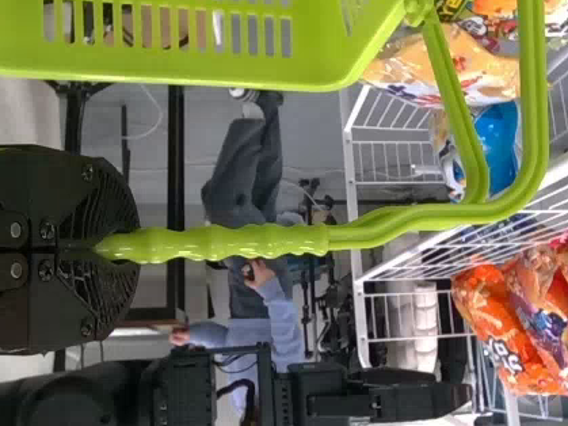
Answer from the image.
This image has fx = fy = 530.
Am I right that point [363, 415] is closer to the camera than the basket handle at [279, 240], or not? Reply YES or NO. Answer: NO
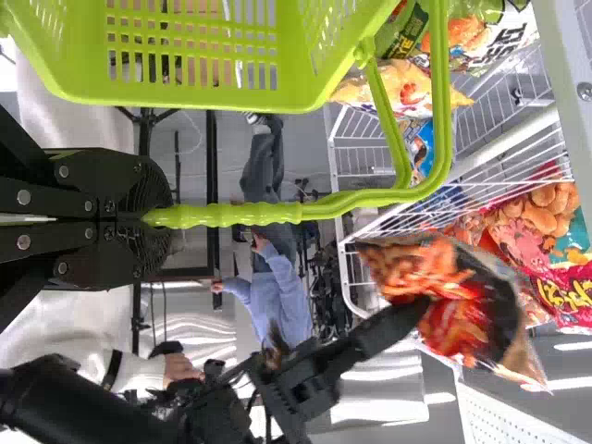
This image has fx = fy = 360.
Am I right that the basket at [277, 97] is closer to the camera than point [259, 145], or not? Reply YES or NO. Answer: YES
